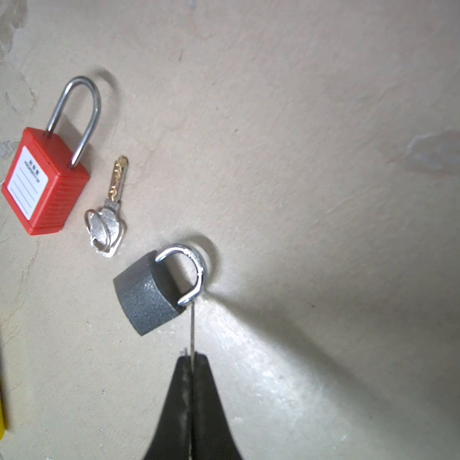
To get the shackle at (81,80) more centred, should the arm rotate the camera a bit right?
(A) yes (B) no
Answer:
(B)
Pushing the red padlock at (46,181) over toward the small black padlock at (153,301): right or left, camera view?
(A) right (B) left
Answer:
(A)
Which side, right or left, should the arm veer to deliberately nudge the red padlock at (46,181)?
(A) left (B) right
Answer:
(A)
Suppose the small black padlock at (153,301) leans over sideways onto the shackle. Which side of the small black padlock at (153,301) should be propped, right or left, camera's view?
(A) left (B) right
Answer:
(A)
